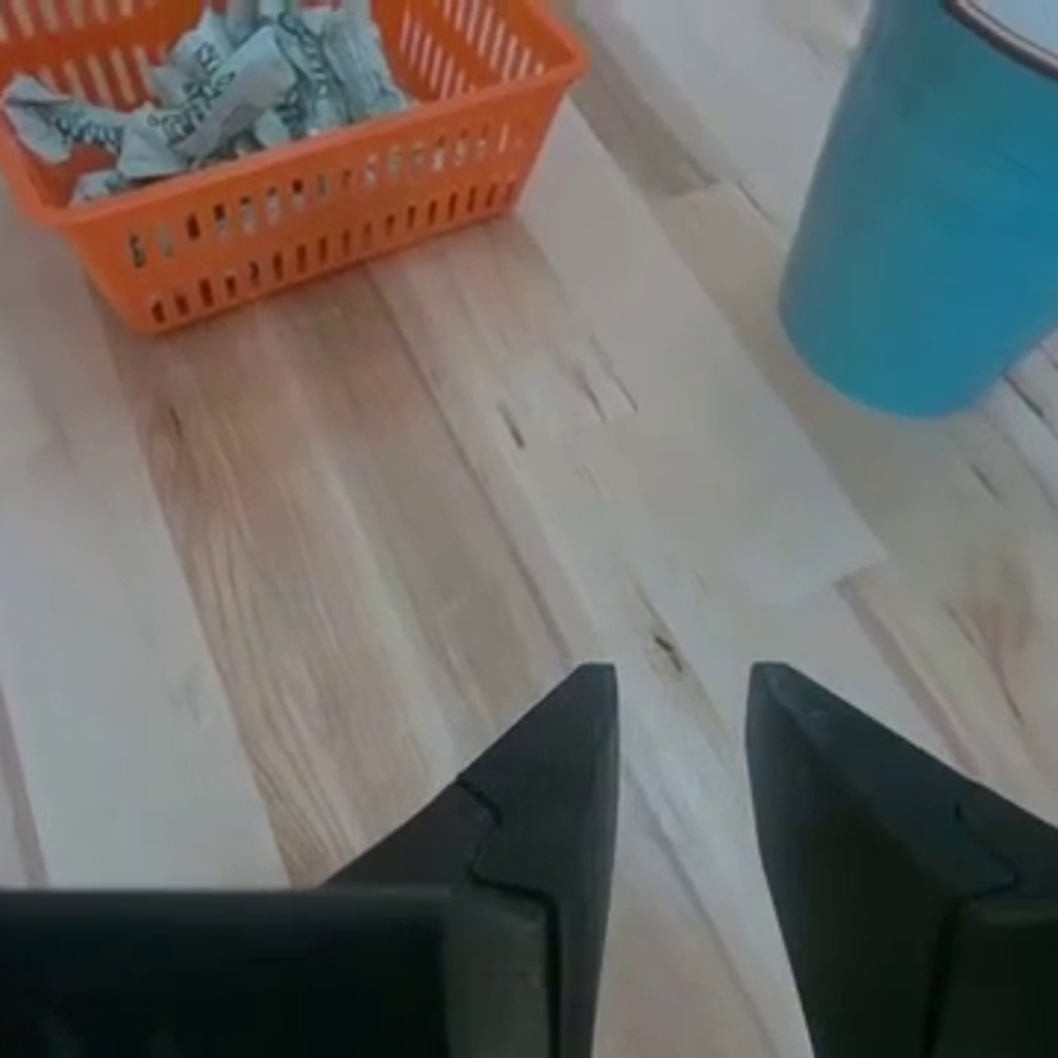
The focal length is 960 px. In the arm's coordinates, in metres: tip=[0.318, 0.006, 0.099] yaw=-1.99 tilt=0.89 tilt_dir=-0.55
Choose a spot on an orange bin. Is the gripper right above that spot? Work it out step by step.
Orange bin: pixel (195, 245)
Spot straight below the gripper: (560, 881)
Gap right in the image ≈ -0.100 m
Gap up in the image ≈ 0.146 m
Image right, in the arm's axes = (cos(yaw), sin(yaw)) = (cos(-1.99), sin(-1.99)) = (-0.407, -0.913)
Image up, in the arm's axes = (-sin(yaw), cos(yaw)) = (0.913, -0.407)
Move = gap right × image right + gap up × image up = -0.100 × (-0.407, -0.913) + 0.146 × (0.913, -0.407) = (0.174, 0.032) m
Goal = tip + move = (0.318, 0.006) + (0.174, 0.032) = (0.492, 0.038) m
Length of the move = √(0.174² + 0.032²) = 0.177 m
Lined up (within 0.02 m)? 0.177 ≥ 0.02, so no
